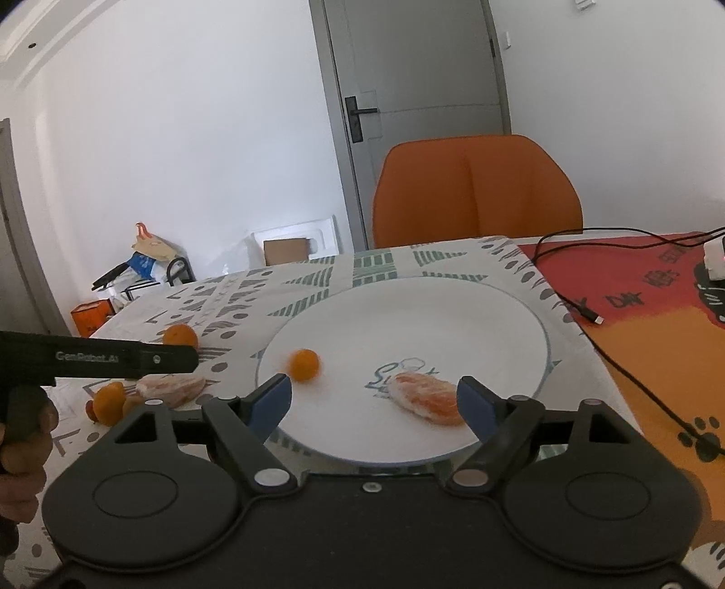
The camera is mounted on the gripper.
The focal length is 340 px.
Jaw opening for the small orange fruit in mm? Use a full sentence. Side to side, the width of the small orange fruit is about 26 mm.
Using depth, how far is the peeled citrus segment at pixel (426,399) from the white plate at pixel (453,317) in mm? Use a full sentence. The Euclidean distance from the peeled citrus segment to the white plate measures 103 mm.
Between the small orange fruit and the peeled citrus segment, which is nearer the lens? Use a full sentence. Measured from the camera, the closer of the peeled citrus segment and the small orange fruit is the peeled citrus segment.
